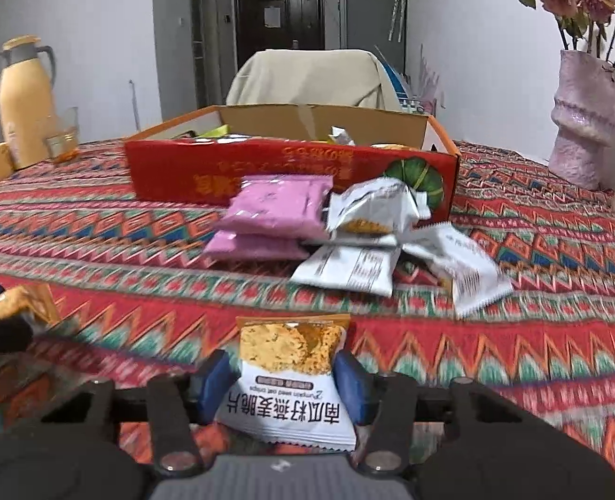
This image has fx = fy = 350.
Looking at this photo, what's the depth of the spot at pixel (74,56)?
85.8 inches
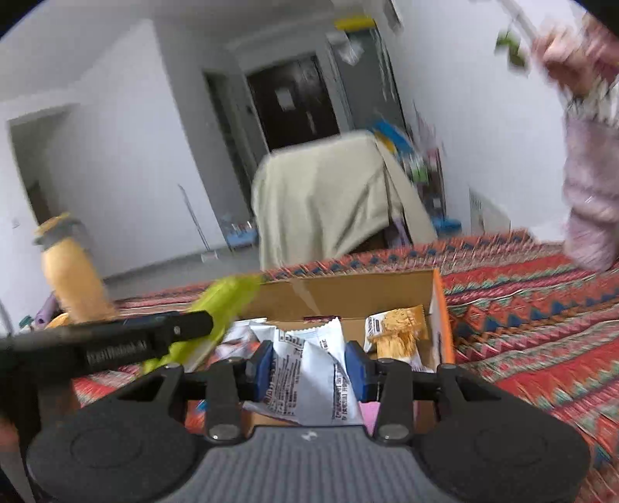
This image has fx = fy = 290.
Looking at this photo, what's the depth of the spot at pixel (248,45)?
126.2 inches
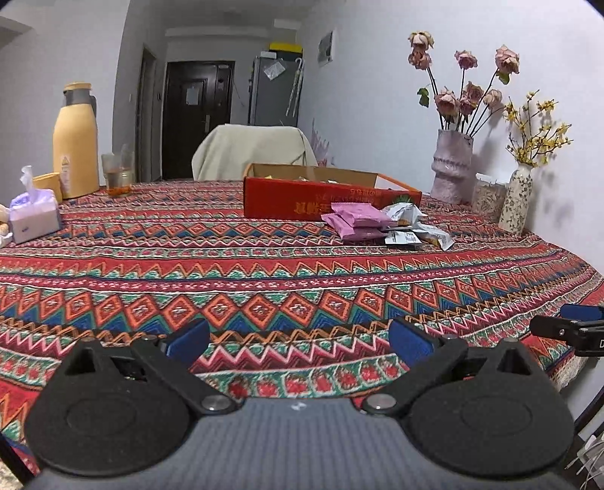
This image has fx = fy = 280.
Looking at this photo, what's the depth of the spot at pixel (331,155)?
82.7 inches
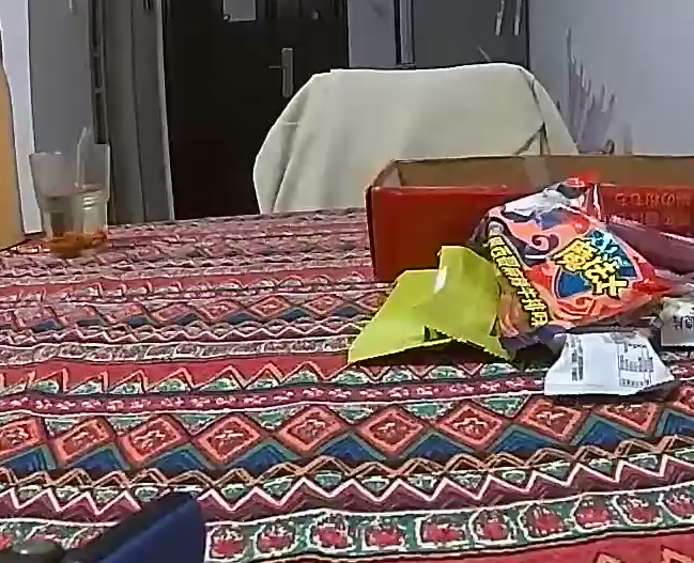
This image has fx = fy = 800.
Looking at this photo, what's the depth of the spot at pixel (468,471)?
11.6 inches
